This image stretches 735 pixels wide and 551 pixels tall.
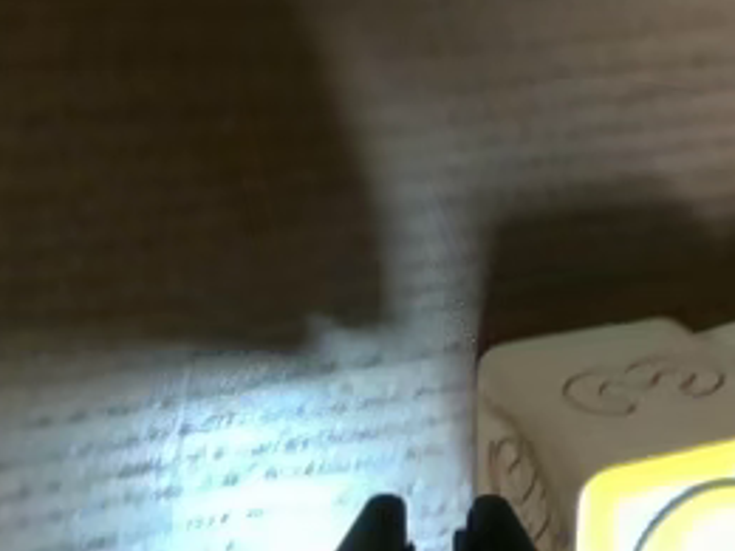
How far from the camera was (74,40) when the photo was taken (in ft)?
0.312

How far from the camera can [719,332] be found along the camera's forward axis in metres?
0.125

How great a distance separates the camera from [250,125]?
0.102m

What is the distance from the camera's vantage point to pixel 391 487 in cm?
12.4

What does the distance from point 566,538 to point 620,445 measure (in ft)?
0.037

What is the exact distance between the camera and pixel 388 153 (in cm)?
10.7

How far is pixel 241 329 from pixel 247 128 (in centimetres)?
2.4

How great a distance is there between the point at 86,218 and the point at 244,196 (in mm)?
17

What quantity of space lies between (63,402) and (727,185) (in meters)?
0.088

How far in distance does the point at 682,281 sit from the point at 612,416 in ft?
0.102

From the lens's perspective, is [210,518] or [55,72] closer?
[55,72]

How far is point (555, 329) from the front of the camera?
121 millimetres

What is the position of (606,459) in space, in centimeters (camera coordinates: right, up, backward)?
(2.5, -1.9, -9.5)

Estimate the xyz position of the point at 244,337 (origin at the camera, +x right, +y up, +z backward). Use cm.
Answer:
(-1.4, -0.7, -11.1)

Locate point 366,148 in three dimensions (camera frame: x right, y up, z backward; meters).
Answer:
(0.000, 0.015, -0.106)

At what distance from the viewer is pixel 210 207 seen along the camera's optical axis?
0.105 meters

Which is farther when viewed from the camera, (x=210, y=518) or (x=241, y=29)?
(x=210, y=518)

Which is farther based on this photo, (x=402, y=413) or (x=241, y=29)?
(x=402, y=413)

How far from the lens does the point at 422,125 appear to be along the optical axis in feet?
0.351

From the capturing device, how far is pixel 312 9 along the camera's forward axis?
99mm
